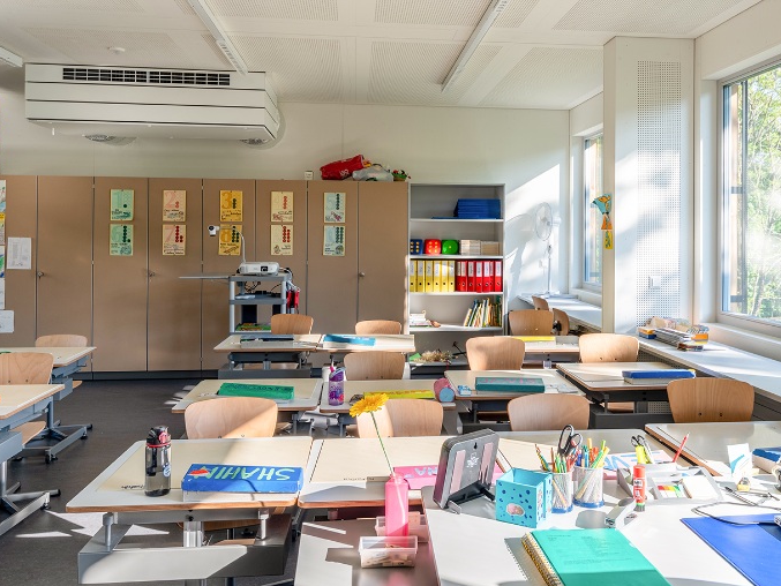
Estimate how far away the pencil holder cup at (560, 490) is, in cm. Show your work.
Edge pixels: (562, 472), (562, 513)
Real span ~ 12.7 cm
Span in the image = 513 - 472 = 41 px
Focal length ~ 880 px
Distance from the camera = focal length * real span / span in the image = 880 * 12.7 / 41 = 272.6 cm
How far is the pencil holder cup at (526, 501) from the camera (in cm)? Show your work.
Edge pixels: (523, 468), (523, 526)
Real span ~ 17.6 cm
Span in the image = 526 - 468 = 58 px
Distance from the camera = focal length * real span / span in the image = 880 * 17.6 / 58 = 267.0 cm
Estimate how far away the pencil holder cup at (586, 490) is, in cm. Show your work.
Edge pixels: (588, 467), (588, 508)
Real span ~ 12.8 cm
Span in the image = 508 - 467 = 41 px
Distance from the camera = focal length * real span / span in the image = 880 * 12.8 / 41 = 274.7 cm
